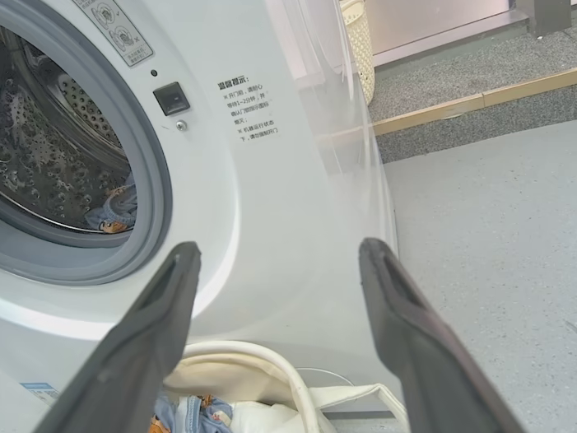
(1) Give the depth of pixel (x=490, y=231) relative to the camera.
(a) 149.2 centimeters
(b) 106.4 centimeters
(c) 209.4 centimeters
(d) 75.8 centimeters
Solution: d
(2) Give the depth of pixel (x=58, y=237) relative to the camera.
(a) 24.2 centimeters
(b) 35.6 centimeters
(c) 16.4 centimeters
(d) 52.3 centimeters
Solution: d
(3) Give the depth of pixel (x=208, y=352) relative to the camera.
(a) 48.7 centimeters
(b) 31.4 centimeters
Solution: a
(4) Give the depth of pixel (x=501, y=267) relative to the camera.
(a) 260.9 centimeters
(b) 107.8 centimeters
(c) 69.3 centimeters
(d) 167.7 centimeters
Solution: c
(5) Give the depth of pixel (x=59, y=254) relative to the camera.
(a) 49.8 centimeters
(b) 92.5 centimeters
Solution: a
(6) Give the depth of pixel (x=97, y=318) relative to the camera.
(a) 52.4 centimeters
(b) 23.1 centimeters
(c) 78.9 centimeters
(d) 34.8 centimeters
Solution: a
